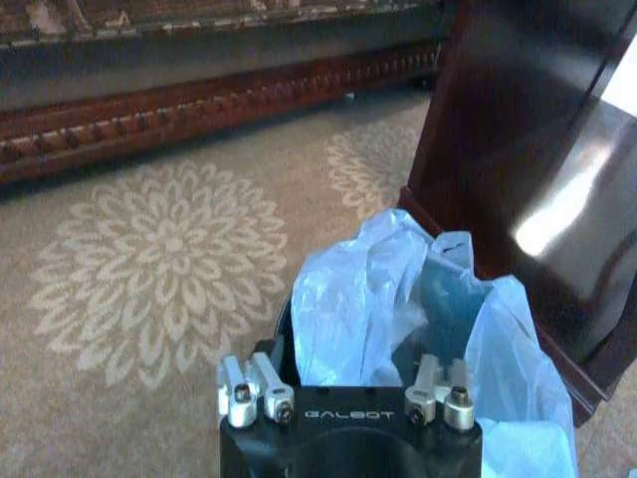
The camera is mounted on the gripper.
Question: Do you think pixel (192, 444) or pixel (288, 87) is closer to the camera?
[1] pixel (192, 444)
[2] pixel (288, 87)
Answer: 1

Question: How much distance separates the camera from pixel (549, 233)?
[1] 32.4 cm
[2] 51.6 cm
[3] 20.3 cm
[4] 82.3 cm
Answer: 2

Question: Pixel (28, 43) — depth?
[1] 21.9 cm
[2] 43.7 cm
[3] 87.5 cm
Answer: 2

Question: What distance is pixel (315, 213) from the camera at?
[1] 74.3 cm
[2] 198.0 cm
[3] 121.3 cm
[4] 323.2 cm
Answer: 1

